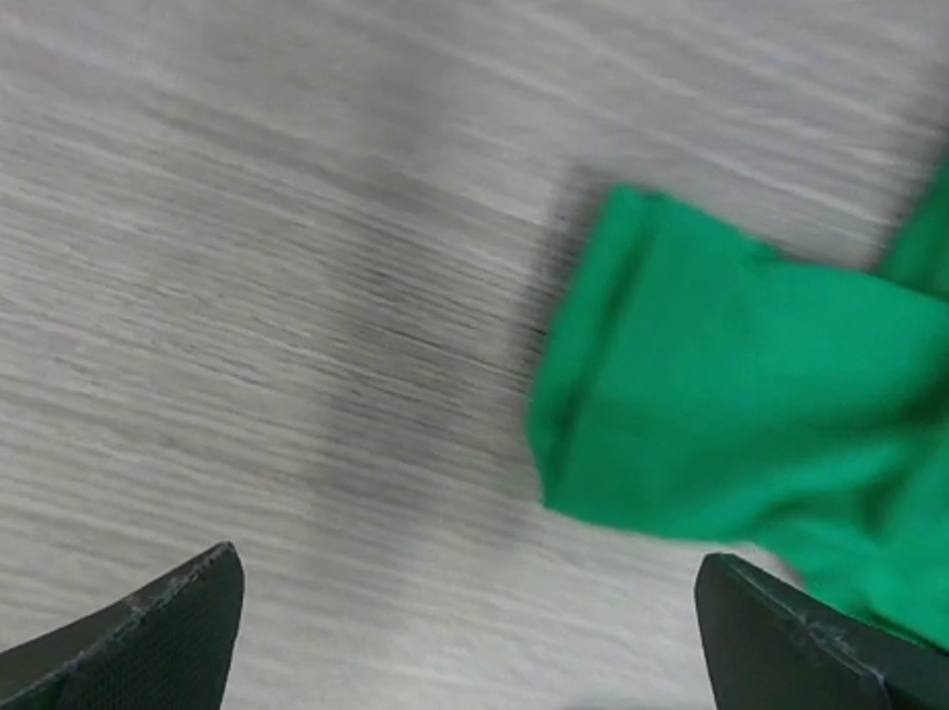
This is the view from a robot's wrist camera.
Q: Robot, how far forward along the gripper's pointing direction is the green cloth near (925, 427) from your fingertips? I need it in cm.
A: 4.1 centimetres.
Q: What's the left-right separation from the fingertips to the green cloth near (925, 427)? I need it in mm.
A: Right 101 millimetres.
